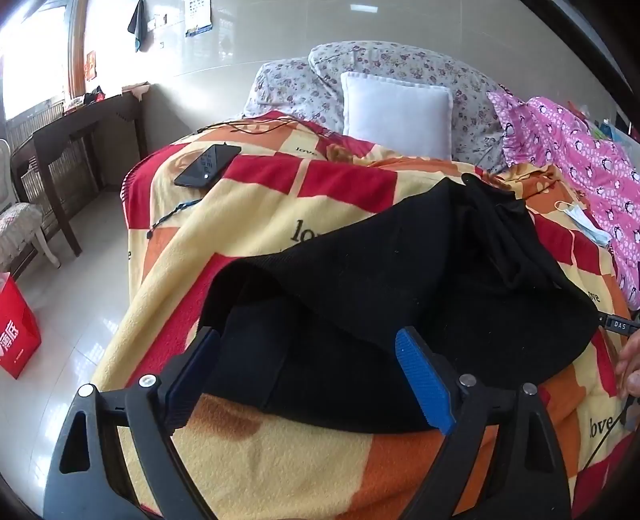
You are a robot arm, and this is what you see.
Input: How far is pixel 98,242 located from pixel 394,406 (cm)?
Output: 160.8 centimeters
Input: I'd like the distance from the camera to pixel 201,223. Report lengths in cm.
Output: 24.5 centimeters
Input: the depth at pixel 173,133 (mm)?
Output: 1281 millimeters
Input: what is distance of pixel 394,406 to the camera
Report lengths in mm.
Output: 126 millimeters
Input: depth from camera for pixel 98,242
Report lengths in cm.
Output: 106.7 centimeters
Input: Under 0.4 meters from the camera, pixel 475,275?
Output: yes
